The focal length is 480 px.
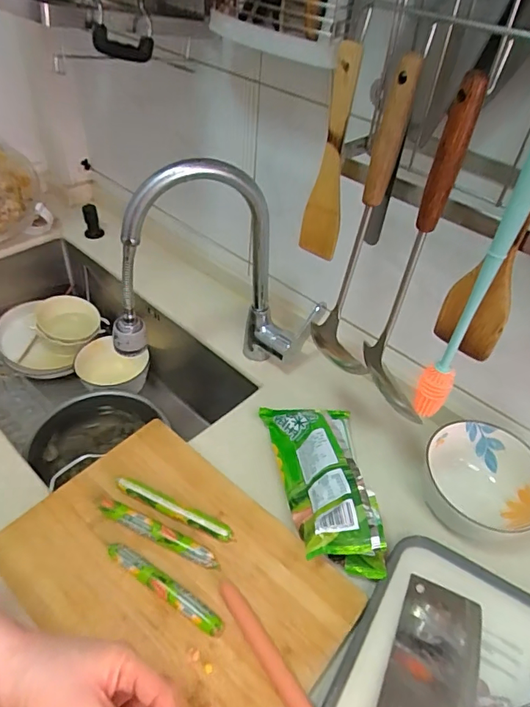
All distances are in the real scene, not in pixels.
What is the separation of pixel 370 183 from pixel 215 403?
715mm

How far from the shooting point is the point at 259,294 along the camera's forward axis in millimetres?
735

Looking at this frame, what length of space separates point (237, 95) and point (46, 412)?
679 mm

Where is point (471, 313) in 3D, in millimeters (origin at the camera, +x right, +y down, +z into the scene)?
(187, -36, 431)

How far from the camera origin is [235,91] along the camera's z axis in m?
0.70

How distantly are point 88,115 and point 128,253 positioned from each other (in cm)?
52.3

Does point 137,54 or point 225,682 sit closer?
point 225,682

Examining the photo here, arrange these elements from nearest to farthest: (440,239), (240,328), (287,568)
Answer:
(287,568)
(440,239)
(240,328)

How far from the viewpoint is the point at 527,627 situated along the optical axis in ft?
1.68

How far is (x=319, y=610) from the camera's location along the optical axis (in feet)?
1.67

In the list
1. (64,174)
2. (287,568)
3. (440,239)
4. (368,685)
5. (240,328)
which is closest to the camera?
(368,685)

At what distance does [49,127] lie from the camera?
1.02m

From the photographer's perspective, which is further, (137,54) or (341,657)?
(137,54)

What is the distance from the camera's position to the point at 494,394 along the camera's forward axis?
24.97 inches

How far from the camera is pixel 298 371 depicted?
771 millimetres

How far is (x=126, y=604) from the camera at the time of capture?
0.51 meters

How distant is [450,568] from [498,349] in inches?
10.66

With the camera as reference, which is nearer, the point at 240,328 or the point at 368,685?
the point at 368,685

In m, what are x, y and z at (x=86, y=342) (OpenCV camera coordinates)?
(-0.387, -0.023, 1.030)

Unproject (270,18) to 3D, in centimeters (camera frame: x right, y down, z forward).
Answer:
(0.6, -39.4, 55.9)

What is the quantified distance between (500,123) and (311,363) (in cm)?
42.1

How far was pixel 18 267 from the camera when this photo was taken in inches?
42.56

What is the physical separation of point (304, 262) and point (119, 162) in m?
0.56
